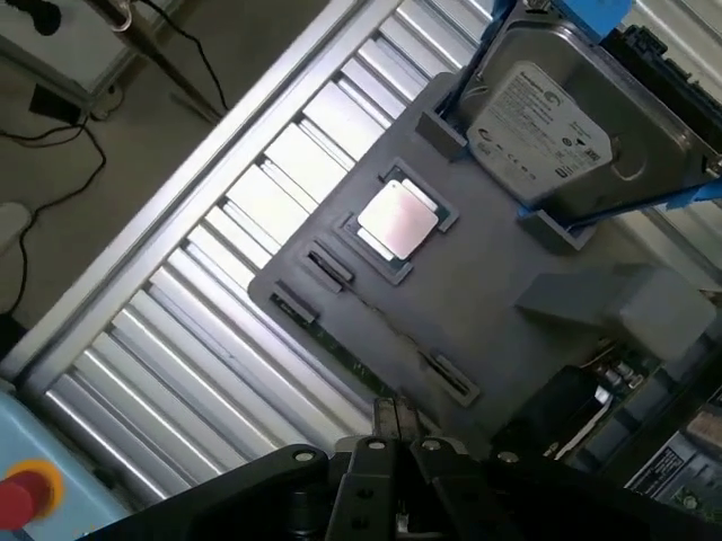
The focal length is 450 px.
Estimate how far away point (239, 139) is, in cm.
31.7
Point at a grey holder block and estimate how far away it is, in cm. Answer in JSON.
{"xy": [643, 304], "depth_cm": 16.7}
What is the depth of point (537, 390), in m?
0.302
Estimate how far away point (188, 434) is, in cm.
31.3
